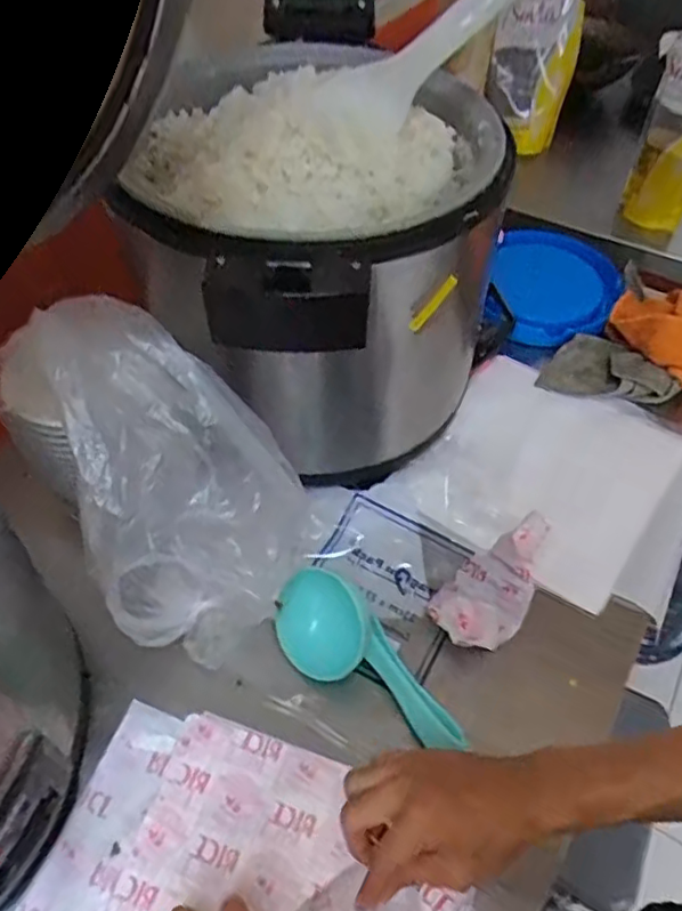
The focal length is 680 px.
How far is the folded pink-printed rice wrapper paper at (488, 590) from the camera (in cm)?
61.4
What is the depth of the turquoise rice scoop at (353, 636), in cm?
59.9
